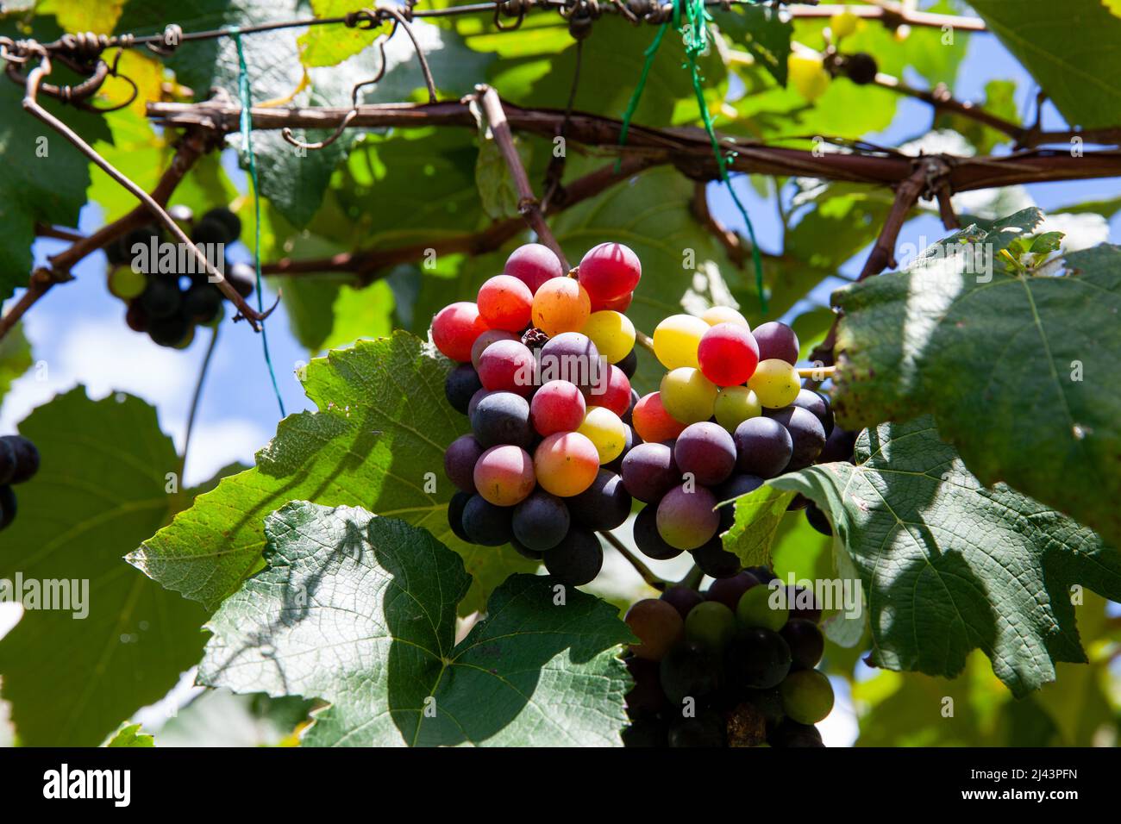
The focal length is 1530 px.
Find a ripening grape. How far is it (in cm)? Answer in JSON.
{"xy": [566, 463], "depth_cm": 47.2}
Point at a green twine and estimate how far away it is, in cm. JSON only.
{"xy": [256, 194], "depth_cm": 61.6}
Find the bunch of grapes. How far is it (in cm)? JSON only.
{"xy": [542, 405], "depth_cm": 48.1}
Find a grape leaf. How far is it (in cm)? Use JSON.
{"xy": [403, 642], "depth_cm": 48.4}
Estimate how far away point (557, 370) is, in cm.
49.1
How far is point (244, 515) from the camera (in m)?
0.520
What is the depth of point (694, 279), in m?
0.715
